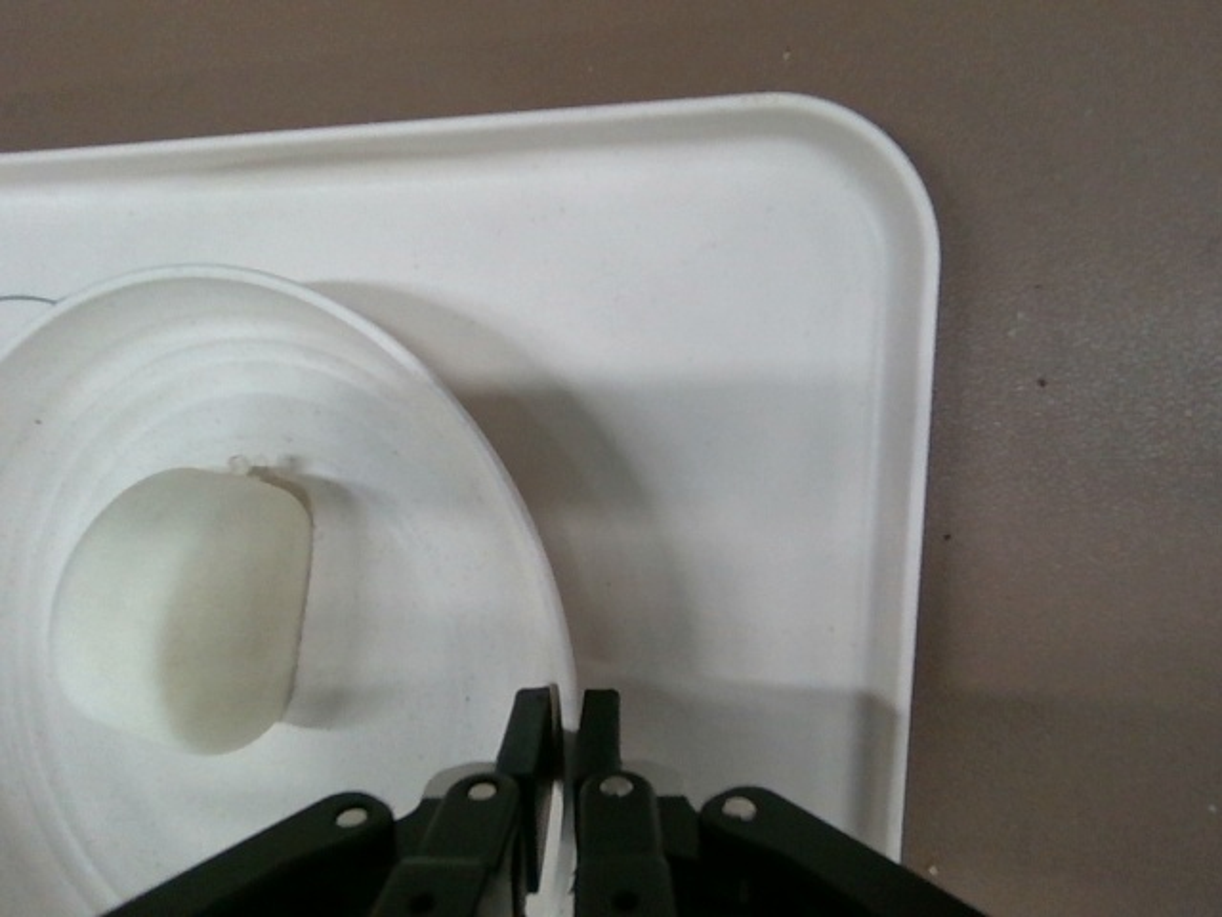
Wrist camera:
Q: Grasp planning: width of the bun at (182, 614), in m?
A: 0.053
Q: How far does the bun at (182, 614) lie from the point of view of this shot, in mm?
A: 155
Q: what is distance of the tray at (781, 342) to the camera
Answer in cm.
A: 15.9
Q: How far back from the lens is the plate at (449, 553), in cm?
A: 17.9
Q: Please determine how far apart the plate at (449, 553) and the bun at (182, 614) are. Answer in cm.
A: 5.8
